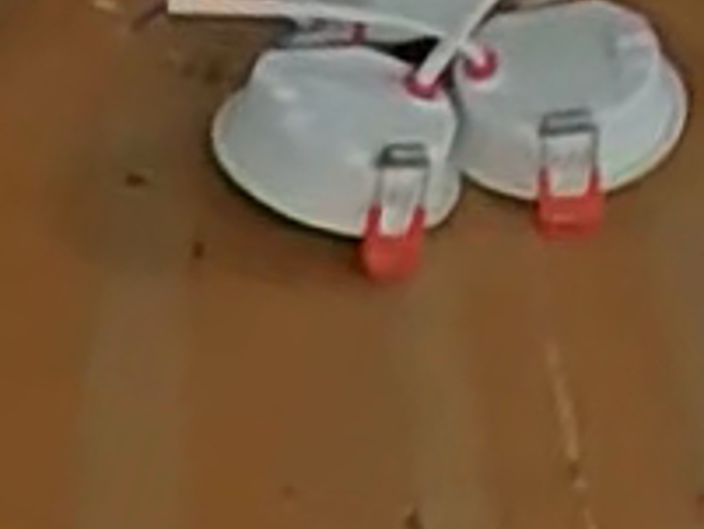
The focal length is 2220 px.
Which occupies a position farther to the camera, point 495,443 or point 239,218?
point 239,218

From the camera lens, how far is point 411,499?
21.86 inches

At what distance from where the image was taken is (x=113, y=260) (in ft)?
2.051

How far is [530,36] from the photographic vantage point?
0.654 m

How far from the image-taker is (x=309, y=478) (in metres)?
0.570

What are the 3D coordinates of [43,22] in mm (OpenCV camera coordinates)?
(-95, -74, 688)

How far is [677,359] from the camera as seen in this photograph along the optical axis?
0.606 m

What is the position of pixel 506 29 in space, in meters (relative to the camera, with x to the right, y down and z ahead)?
(0.046, -0.069, 0.662)

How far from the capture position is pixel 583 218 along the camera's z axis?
64.0 cm

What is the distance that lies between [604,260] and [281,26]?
0.114 metres

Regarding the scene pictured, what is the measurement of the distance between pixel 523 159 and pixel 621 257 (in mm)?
40

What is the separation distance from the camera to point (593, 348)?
0.609 m

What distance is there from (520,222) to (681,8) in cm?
8.6

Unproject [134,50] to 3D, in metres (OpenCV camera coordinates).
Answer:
(-0.063, -0.062, 0.654)

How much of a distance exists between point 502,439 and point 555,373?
0.033 meters

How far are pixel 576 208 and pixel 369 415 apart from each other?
9.9 centimetres

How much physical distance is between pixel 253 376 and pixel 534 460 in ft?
0.275

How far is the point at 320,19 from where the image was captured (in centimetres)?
64.2

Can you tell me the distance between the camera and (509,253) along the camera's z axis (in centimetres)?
63.6
